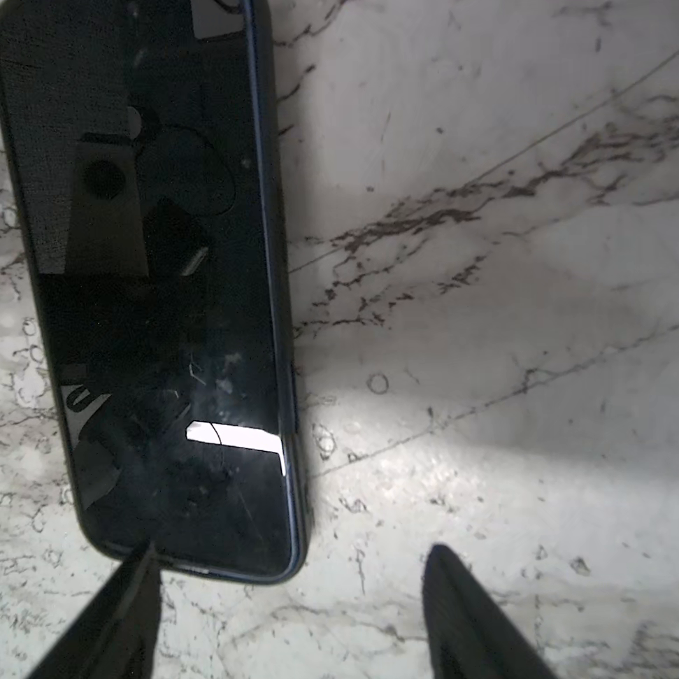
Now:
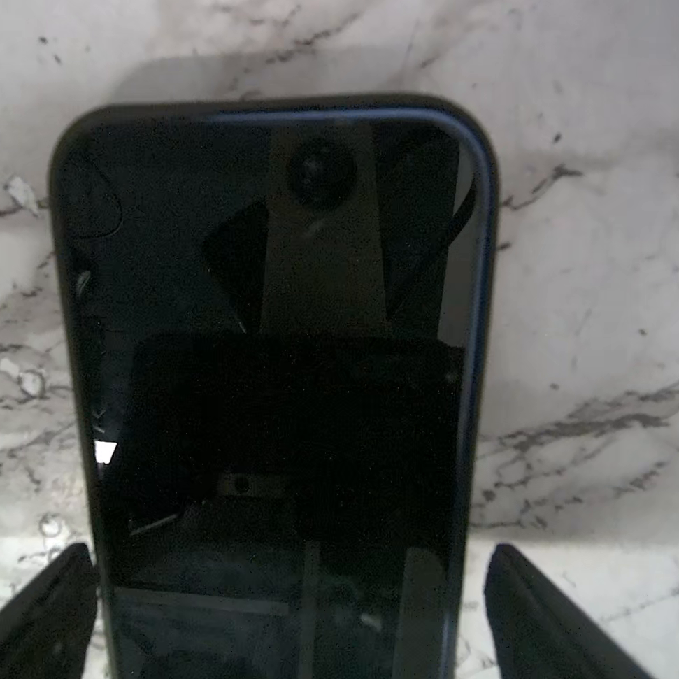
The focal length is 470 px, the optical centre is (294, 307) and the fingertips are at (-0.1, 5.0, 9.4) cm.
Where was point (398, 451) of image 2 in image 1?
[222, 233]
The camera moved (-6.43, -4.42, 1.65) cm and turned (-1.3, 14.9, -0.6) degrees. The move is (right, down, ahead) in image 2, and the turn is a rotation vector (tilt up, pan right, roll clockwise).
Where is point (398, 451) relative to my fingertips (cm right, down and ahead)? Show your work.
Match in image 1: (222, 233)
Lens distortion: small
Corrected for the turn = (222, 233) rotated by (1.3, -14.9, 0.6) degrees = (89, 214)
Disparity in x = 89 - 398 = -309 px
Pixels from centre = 89 - 294 = -205 px
Depth = (focal length * move right - pixels from centre * move ahead) / disparity = (470 * (-6.43) - (-205) * 1.65) / (-309) = (-3022.1 - (-338.25)) / (-309) = -2683.85 / (-309) = 8.7 cm
Right of the camera ≈ 1.9 cm
Down from the camera ≈ 2.5 cm
Offset = (right, down, depth) - fingertips = (1.9, 2.5, 8.7) - (-0.1, 5.0, 9.4) = (2.0, -2.5, -0.7) cm
Is that point where the fingertips would close? no
